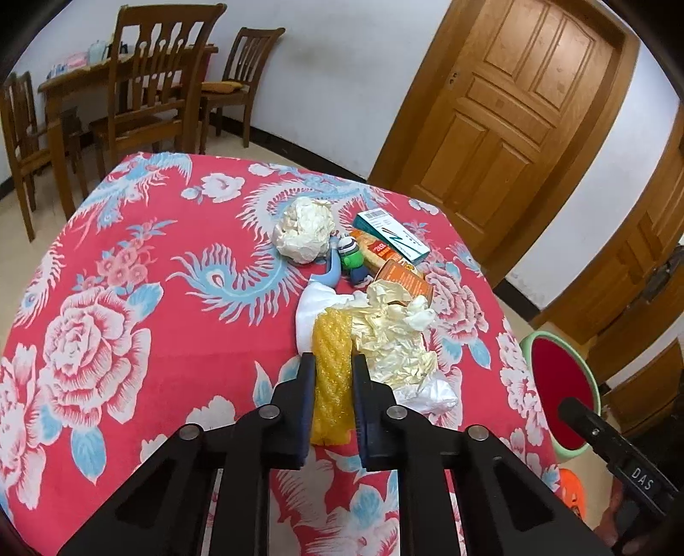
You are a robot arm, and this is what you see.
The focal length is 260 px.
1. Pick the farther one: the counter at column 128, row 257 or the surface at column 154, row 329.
The counter at column 128, row 257.
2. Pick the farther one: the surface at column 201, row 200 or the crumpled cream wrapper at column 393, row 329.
The surface at column 201, row 200.
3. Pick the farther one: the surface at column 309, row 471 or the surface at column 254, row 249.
The surface at column 254, row 249.
